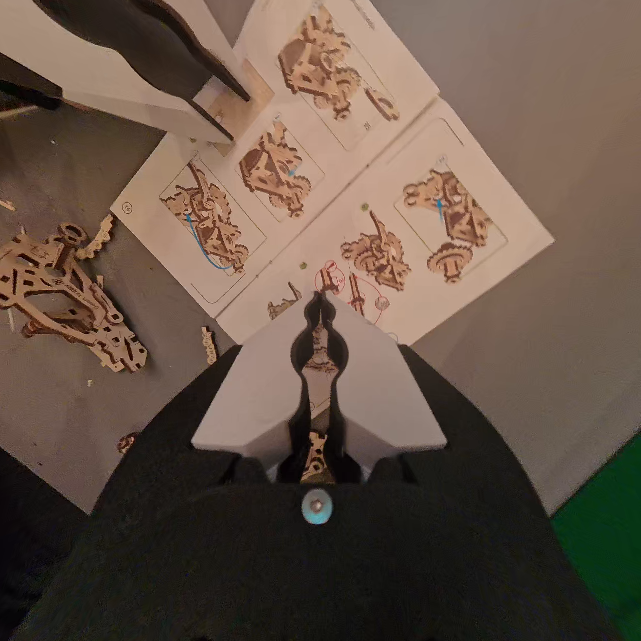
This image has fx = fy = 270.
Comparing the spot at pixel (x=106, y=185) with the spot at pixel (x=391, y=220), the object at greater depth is the spot at pixel (x=106, y=185).
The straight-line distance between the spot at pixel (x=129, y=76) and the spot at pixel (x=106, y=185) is 3 inches.
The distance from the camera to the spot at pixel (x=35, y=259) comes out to 6 inches.
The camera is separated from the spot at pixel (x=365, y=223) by 5 inches.
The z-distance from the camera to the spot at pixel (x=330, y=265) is 6 inches.
